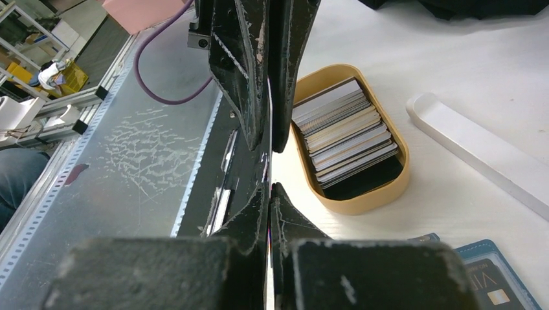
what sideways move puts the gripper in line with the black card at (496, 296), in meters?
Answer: 0.17 meters right
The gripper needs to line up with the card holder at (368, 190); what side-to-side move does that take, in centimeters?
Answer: 10 centimeters right
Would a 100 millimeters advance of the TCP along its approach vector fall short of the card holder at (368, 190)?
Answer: no
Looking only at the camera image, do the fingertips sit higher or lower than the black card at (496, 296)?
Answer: higher
